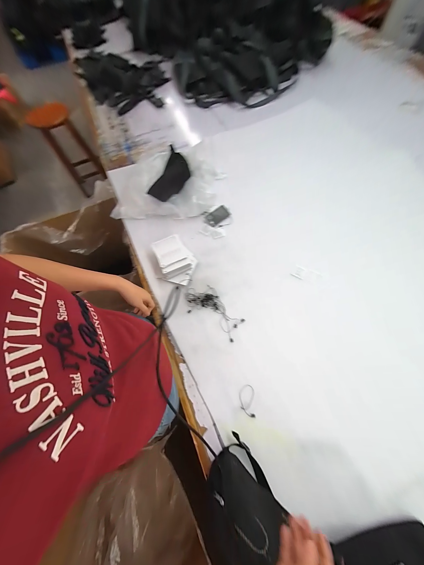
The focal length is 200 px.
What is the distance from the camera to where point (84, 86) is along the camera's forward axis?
1.129 metres

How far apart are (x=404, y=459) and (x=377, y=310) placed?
327mm

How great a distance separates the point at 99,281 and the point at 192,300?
0.251 meters

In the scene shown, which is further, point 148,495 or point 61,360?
point 148,495

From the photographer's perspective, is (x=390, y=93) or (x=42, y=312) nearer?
(x=42, y=312)

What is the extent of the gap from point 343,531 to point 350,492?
66 mm

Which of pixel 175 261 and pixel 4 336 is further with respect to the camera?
pixel 175 261

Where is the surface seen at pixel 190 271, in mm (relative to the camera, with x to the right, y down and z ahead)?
(-69, -35, 636)

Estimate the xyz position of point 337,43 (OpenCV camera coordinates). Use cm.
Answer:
(71.3, -135.3, 110.6)

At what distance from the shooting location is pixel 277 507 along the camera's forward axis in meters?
0.384

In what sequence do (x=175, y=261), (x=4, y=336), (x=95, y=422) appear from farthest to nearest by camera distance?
(x=175, y=261) → (x=95, y=422) → (x=4, y=336)

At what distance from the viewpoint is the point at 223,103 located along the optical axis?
1068mm

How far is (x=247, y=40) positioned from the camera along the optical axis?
107.4cm

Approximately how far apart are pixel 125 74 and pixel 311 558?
6.323 ft

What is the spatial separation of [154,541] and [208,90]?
84.79 inches

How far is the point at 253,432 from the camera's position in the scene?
47.3 cm

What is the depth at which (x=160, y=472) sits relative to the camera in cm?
92.9

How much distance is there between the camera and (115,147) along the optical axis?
0.931 m

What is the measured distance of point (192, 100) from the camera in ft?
3.568

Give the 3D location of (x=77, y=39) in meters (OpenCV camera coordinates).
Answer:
(-1.130, -2.037, 1.636)

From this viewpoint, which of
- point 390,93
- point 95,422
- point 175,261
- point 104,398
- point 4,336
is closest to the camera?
point 4,336

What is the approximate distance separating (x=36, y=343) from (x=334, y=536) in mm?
639

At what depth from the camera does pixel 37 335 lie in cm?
19.9
